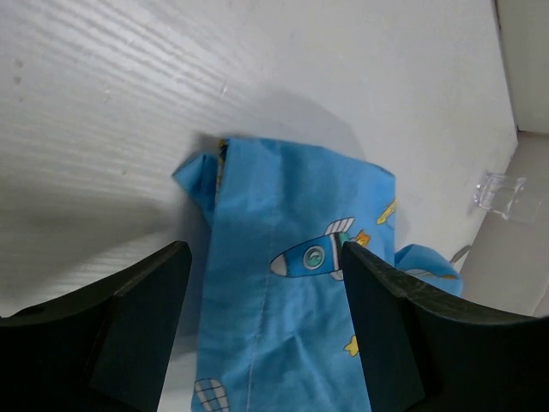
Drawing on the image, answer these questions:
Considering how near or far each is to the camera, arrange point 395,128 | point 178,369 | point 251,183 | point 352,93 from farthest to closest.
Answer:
1. point 395,128
2. point 352,93
3. point 178,369
4. point 251,183

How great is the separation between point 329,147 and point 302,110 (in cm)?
3.8

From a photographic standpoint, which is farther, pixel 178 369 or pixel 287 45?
pixel 178 369

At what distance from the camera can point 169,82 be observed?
127 millimetres

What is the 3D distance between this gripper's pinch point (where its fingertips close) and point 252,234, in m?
0.011

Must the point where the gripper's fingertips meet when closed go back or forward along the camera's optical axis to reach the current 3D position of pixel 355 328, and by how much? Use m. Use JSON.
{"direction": "back", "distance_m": 0.028}

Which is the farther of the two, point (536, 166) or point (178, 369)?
point (536, 166)

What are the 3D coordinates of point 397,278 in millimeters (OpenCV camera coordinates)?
(35, 20, 97)

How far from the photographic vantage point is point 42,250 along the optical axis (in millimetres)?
115

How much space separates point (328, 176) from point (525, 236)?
2.394ft

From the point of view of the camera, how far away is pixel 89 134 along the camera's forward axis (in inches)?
4.47

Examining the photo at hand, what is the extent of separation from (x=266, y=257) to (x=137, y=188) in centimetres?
6.6

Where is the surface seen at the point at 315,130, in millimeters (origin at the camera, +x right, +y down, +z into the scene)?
(23, -47, 197)

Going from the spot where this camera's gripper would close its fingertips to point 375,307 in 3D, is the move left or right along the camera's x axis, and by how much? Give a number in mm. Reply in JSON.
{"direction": "right", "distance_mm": 35}

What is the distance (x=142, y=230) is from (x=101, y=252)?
1.8 centimetres

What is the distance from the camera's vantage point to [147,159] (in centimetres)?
13.1

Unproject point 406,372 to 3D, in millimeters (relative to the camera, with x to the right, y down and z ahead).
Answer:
(29, 37, 76)

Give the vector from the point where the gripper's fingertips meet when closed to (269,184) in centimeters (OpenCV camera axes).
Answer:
(0.2, -2.9, 1.1)

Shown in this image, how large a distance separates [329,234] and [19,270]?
0.131m

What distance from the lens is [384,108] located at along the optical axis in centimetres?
24.8

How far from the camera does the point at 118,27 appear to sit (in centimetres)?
10.9

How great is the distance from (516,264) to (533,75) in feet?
1.289

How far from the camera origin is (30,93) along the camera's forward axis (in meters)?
0.099

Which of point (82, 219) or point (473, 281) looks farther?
point (473, 281)

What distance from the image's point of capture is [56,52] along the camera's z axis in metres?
0.100

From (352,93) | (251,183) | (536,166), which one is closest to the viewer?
(251,183)

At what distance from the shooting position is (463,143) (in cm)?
41.9
